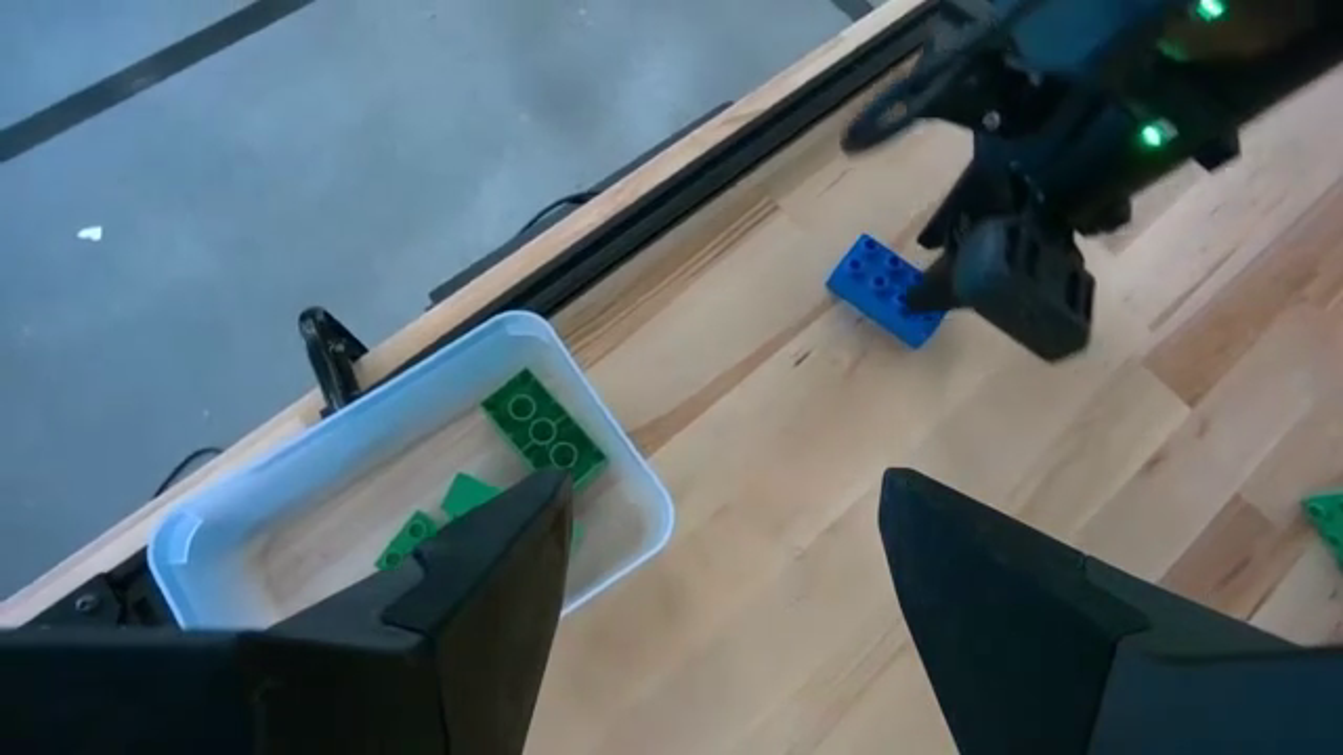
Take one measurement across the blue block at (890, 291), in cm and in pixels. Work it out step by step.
Actual span ≈ 6.4 cm
Opposite edges: (844, 259), (938, 325)
Span in pixels = sqrt((938 - 844)^2 + (325 - 259)^2) = 115 px
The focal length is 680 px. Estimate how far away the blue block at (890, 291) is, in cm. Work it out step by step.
Depth = focal length * actual span / span in pixels = 680 * 6.4 / 115 = 37.8 cm
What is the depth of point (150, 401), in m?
1.209
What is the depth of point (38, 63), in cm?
141.6
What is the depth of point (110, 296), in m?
1.270
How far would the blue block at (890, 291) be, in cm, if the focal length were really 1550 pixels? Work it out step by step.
Depth = focal length * actual span / span in pixels = 1550 * 6.4 / 115 = 86.3 cm
